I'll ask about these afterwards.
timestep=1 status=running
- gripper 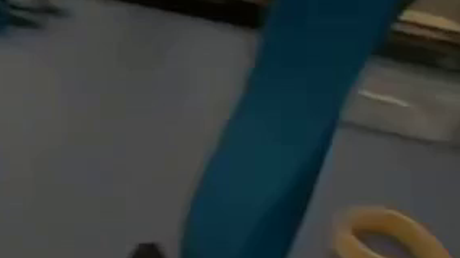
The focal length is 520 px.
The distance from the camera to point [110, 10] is 511 mm.
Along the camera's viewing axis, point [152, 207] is 285 mm out.
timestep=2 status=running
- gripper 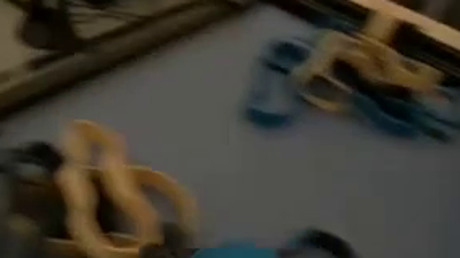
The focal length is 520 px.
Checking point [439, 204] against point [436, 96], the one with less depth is point [439, 204].
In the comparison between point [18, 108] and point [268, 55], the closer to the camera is point [18, 108].
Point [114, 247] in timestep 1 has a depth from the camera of 252 mm.
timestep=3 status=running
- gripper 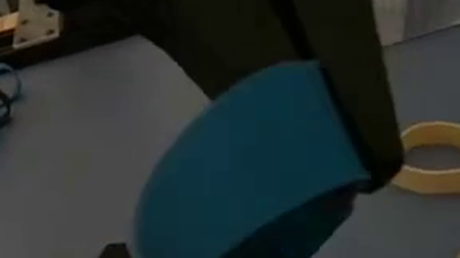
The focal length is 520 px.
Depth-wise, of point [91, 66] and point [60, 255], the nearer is point [60, 255].
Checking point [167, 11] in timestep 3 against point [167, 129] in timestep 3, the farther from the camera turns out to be point [167, 129] in timestep 3.
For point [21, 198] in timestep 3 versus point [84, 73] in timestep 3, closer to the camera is point [21, 198] in timestep 3.
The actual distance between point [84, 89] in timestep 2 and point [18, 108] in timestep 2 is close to 73 mm.
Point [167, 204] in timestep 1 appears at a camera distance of 291 mm.
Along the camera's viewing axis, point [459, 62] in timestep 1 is 566 mm out.
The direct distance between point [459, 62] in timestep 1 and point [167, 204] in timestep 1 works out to 389 mm.
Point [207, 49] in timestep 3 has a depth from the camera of 75 mm.
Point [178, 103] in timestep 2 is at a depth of 498 mm.
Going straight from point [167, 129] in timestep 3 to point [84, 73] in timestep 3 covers 142 mm.
